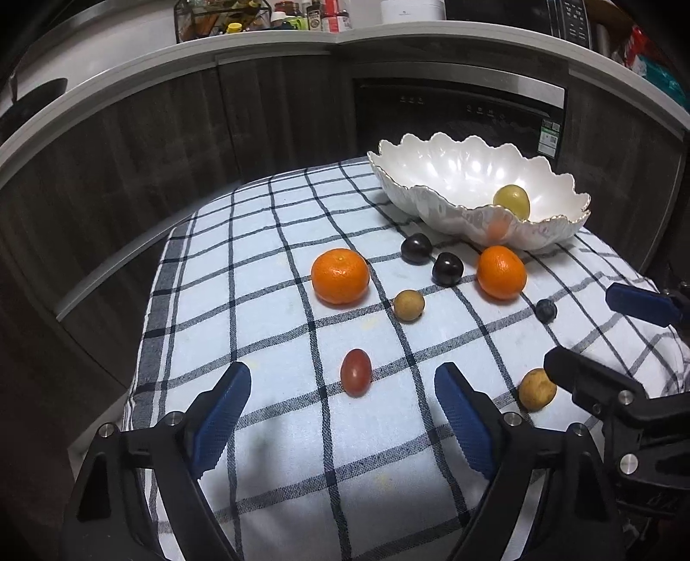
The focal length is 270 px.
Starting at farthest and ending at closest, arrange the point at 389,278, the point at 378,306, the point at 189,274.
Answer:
the point at 189,274, the point at 389,278, the point at 378,306

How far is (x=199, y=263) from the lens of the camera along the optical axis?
259 mm

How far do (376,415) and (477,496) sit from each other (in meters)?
0.077

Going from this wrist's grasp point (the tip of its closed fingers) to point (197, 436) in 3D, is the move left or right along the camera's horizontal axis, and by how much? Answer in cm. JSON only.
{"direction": "left", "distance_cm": 4.2}

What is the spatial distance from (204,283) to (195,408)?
188 mm

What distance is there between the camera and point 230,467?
11.9 centimetres

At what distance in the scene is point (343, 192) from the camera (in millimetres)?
357

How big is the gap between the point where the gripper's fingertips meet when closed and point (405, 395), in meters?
0.051

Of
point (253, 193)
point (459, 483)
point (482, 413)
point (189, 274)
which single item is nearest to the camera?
point (482, 413)

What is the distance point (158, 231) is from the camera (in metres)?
0.484

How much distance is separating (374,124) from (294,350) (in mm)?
750

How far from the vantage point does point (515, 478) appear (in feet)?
0.145

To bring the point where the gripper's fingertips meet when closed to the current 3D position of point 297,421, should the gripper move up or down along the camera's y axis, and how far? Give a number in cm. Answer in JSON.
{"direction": "down", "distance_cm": 4.0}

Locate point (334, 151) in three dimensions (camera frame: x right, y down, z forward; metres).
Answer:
(-0.020, -0.456, 0.764)

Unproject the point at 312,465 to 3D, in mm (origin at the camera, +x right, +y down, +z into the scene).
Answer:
(-15, 93, 121)

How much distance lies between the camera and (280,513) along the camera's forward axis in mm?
100

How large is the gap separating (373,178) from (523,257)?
254 mm

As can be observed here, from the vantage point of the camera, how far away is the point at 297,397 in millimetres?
152

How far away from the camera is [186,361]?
173 mm

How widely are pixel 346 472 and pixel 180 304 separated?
7.86 inches

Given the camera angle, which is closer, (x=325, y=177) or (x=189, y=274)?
(x=189, y=274)

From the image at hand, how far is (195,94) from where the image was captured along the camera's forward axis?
1.258 ft

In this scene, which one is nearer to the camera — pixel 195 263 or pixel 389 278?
pixel 389 278

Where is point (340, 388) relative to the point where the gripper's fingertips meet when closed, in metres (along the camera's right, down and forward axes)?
(0.000, 0.024, 0.025)

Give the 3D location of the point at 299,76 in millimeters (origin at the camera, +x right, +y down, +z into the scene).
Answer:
(-111, -586, 530)

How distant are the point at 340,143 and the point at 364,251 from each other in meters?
0.684
